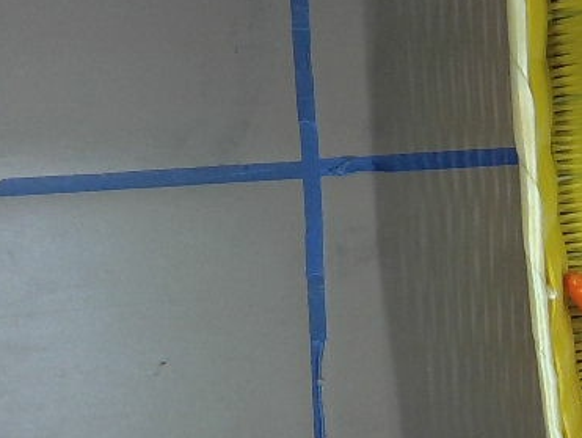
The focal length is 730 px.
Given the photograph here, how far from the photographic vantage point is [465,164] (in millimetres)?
406

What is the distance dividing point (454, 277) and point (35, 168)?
0.243 m

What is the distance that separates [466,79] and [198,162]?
154 mm

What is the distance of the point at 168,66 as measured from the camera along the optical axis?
15.69 inches

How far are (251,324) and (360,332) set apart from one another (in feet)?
0.206

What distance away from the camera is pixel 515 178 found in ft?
1.334

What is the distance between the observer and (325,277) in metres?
0.416

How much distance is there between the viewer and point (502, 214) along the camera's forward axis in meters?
0.410

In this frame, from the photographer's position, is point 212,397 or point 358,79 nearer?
point 358,79

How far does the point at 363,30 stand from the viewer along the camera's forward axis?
39.6 centimetres

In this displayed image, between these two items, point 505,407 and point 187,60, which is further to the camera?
point 505,407

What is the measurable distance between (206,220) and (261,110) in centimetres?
6.8

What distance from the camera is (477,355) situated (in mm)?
422

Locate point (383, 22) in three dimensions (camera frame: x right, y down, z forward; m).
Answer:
(0.050, -0.105, 0.395)

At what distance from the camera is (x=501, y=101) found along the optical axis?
1.316ft

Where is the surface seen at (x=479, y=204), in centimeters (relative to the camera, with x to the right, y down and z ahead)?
(10.6, -0.8, 40.9)

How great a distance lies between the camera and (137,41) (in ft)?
1.301

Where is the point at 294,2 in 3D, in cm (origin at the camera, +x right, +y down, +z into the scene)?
(0.2, -11.6, 39.4)

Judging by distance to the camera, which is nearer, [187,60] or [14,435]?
[187,60]

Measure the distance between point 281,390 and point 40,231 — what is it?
166 mm

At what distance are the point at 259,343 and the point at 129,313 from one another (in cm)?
7.7
